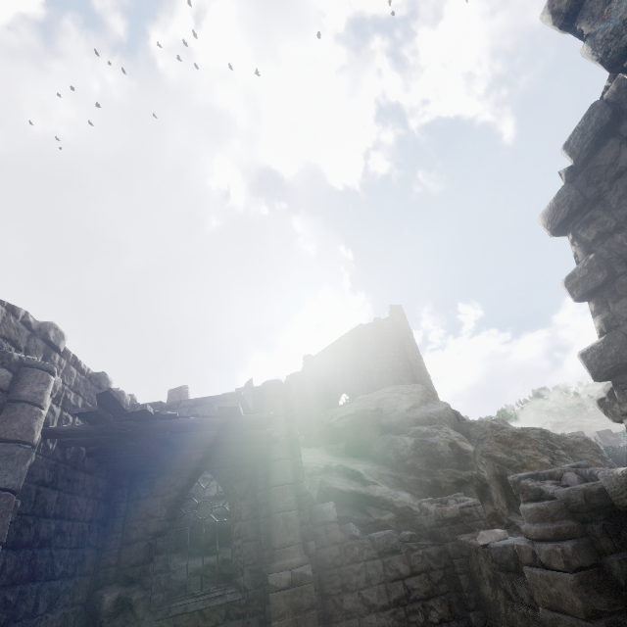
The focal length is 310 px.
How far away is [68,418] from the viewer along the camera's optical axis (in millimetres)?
6762

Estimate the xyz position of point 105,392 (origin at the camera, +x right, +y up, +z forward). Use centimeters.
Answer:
(-367, -139, 552)

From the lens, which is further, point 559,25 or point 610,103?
point 610,103

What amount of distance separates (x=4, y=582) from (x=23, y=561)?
0.38 metres

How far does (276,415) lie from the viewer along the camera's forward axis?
373 inches

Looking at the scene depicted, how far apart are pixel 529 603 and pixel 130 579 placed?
857 centimetres

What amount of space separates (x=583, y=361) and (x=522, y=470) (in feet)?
45.5

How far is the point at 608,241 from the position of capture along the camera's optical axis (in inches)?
157

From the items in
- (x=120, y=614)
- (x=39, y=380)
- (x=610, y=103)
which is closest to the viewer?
(x=610, y=103)

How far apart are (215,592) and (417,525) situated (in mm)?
6924

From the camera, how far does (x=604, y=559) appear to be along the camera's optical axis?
404 cm

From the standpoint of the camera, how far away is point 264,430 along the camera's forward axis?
700 centimetres

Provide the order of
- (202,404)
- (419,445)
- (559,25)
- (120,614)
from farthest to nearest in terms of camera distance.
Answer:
1. (419,445)
2. (202,404)
3. (120,614)
4. (559,25)

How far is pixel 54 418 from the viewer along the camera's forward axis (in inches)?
250

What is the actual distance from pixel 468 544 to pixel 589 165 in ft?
27.6

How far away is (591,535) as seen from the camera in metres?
4.22

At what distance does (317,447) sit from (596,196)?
54.4 feet

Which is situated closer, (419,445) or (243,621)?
(243,621)

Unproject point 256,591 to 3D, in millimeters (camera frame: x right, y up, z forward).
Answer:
(-1375, -6665, 7523)

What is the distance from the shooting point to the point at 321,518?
8453mm

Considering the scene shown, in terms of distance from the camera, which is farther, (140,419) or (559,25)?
(140,419)

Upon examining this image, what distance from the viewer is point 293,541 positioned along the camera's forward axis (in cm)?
770

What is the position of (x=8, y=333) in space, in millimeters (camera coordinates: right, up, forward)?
(-5240, -345, 5383)
